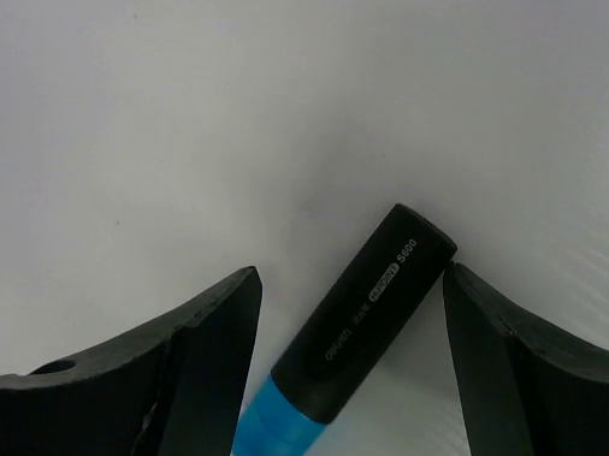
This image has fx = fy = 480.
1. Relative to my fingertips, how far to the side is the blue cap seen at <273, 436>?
With respect to the gripper tips, the lateral displacement of the blue cap seen at <273, 436> is 2.6 centimetres left.
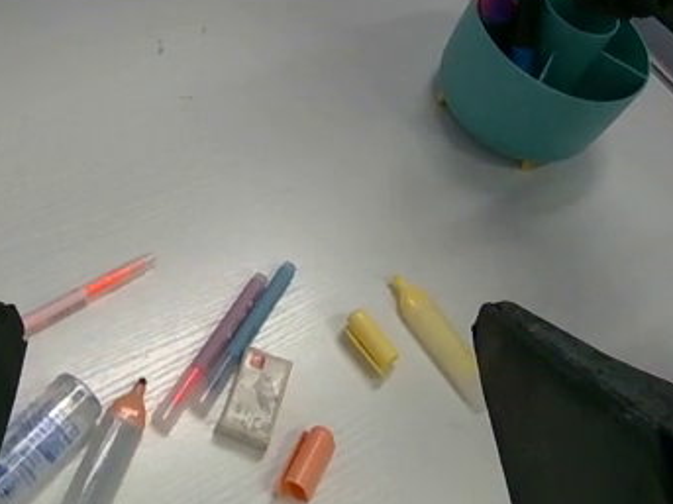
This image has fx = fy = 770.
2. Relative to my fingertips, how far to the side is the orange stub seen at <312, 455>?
With respect to the gripper tips, the lateral displacement of the orange stub seen at <312, 455> is 2.7 centimetres right.
